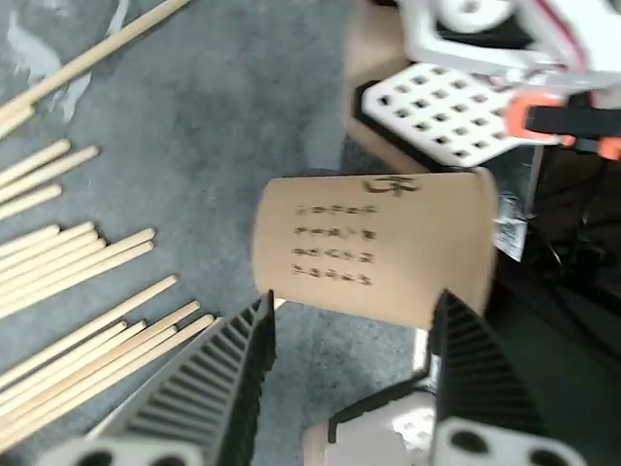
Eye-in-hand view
how wide would u say the paper cup is
Give it in m.

0.056

Sanity check: how long is the paper cup really? Give it in m.

0.090

From the camera, how far is the paper cup? Give it in m.

0.159

